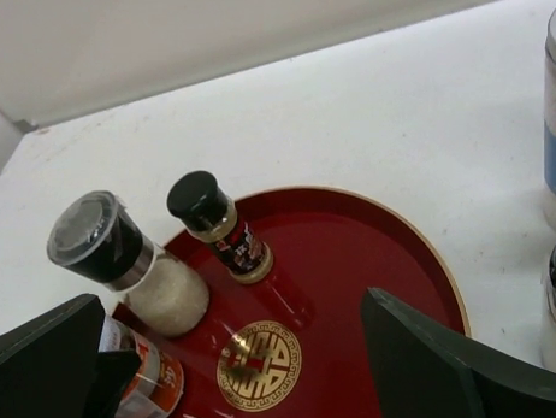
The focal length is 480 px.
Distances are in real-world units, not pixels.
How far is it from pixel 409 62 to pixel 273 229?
0.222 metres

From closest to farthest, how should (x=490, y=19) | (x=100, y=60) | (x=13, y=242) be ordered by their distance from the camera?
(x=490, y=19), (x=13, y=242), (x=100, y=60)

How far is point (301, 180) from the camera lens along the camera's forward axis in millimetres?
453

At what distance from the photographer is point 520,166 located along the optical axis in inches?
14.46

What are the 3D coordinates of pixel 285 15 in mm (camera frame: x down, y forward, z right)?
(-227, 573, 8)

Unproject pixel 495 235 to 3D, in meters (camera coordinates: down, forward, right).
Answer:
(0.019, 0.342, 0.152)

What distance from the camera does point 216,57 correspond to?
64.6 centimetres

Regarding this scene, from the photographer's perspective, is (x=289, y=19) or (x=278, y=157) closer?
(x=278, y=157)

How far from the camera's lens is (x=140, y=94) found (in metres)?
0.734

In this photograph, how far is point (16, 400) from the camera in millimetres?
89

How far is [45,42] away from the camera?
2.224 ft

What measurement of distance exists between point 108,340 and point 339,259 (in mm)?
185

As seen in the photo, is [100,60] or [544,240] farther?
[100,60]

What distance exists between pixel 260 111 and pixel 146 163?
0.517ft

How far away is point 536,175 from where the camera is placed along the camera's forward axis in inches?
14.08

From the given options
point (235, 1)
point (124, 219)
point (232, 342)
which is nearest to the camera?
point (124, 219)

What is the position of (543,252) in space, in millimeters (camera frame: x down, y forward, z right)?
(29, 321, 175)

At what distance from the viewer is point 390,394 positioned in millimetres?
119

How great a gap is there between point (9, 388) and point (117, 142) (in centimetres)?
59.6

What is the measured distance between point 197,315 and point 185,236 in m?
0.083

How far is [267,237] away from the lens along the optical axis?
423 mm

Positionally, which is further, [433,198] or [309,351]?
[433,198]

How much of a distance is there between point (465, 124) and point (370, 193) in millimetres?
98
